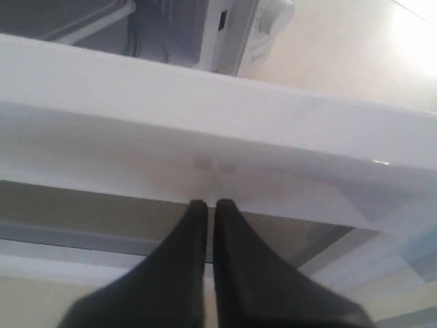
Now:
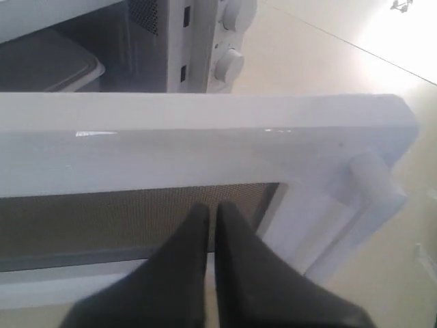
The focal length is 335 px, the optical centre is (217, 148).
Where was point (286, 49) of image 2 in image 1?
[332, 6]
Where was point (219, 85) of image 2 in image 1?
[262, 38]
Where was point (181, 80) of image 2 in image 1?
[219, 29]
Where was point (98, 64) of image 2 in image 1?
[128, 1]
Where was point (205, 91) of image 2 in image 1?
[244, 45]
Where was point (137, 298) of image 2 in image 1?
on the gripper
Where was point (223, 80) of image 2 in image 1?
[267, 33]
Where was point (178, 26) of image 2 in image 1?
out of view
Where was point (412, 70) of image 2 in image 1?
out of view
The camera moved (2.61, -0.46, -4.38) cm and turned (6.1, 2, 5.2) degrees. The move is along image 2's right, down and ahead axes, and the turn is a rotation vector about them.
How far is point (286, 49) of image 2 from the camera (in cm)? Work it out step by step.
Match in image 1: (332, 6)
Lens distortion: small
Without the rotation = (332, 6) rotated by (-6.1, -2, -5.2) degrees = (304, 39)
Disparity in x = 304 - 286 = 18 px
Pixels from centre = 304 - 217 = 87 px
Depth = (focal length * move right - pixels from centre * move ahead) / disparity = (335 * 2.61 - 87 * (-4.38)) / 18 = (874.35 - (-381.06)) / 18 = 1255.41 / 18 = 69.7 cm
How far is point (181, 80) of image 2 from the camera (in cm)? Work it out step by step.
Match in image 1: (219, 29)
Lens distortion: small
Without the rotation = (219, 29) rotated by (-6.1, -2, -5.2) degrees = (199, 69)
Disparity in x = 199 - 181 = 18 px
Pixels from centre = 199 - 217 = -18 px
Depth = (focal length * move right - pixels from centre * move ahead) / disparity = (335 * 2.61 - (-18) * (-4.38)) / 18 = (874.35 - 78.84) / 18 = 795.51 / 18 = 44.2 cm
